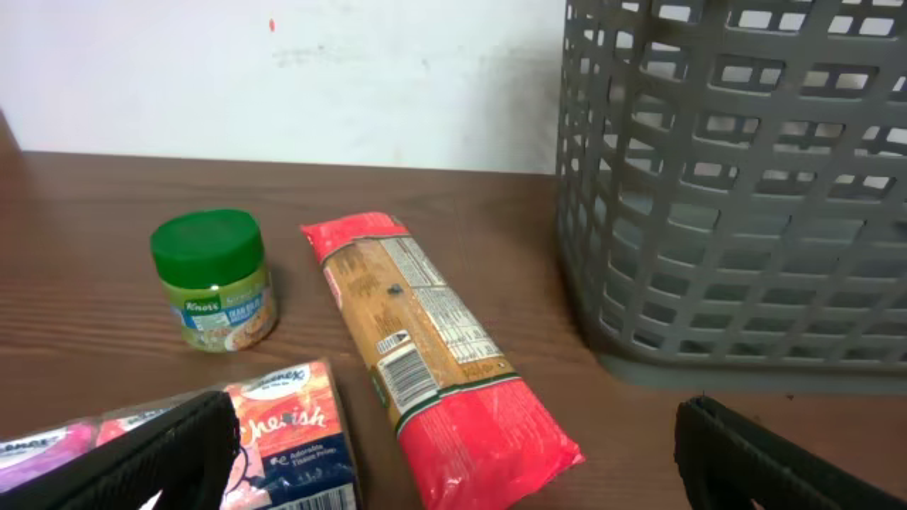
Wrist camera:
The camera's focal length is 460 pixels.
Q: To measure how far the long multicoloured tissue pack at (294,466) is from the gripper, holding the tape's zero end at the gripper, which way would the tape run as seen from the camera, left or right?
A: left
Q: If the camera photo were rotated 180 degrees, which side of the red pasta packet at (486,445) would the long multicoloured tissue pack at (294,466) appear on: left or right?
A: right
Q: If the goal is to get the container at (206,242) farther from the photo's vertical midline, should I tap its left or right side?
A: right
